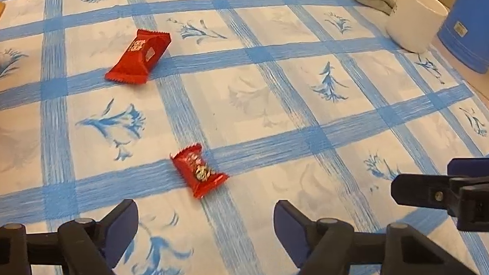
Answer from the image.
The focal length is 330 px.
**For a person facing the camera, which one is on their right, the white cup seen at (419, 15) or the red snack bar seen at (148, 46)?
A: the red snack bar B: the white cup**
A

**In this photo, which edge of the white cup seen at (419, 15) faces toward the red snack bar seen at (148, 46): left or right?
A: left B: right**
A

